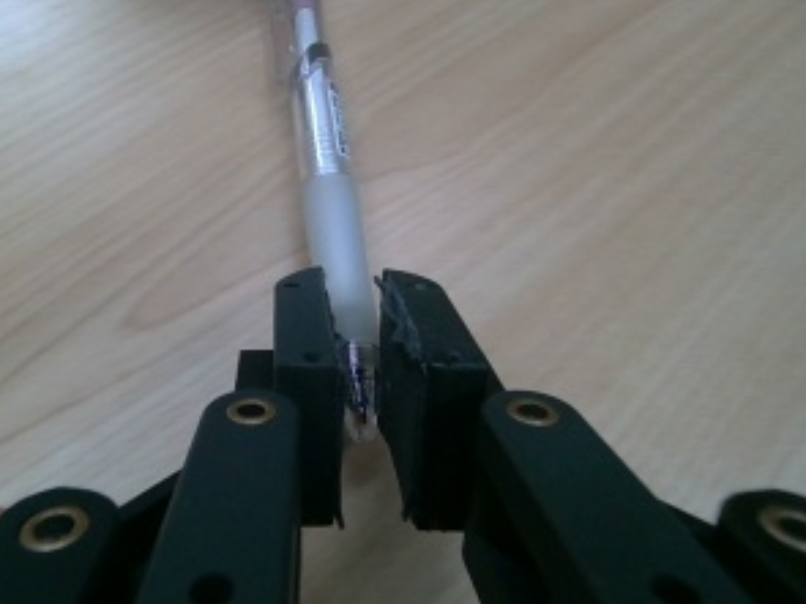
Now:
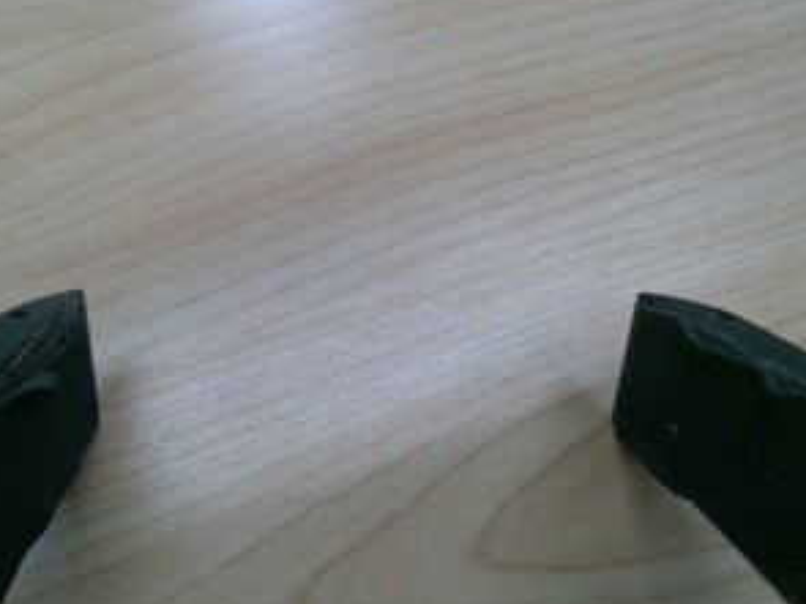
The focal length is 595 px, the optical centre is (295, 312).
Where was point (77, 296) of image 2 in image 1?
on the gripper
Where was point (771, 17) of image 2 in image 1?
[33, 42]
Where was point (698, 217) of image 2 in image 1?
out of view
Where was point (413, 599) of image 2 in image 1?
out of view
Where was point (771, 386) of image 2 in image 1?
on the gripper
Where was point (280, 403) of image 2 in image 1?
out of view
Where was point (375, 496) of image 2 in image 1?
out of view
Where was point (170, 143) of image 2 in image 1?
out of view
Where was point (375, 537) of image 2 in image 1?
out of view
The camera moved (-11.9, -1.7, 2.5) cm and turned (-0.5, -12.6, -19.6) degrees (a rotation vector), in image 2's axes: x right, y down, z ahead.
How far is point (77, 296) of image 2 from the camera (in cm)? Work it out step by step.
Same point in image 1: it moves with the camera, so can't triangulate
Depth by eye ≈ 8.6 cm
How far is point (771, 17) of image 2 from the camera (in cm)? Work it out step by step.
Same point in image 1: (33, 42)
Lens distortion: small
Corrected for the turn = (33, 42) rotated by (0.5, 12.6, 19.6) degrees = (273, 2)
Shift in x = 273 - 771 = -498 px
Pixels from centre = 273 - 295 = -22 px
Depth = (focal length · move right - pixels from centre · move ahead) / shift = (595 · (-11.9) - (-22) · 2.5) / (-498) = (-7080.5 - (-55)) / (-498) = -7025.5 / (-498) = 14.1 cm
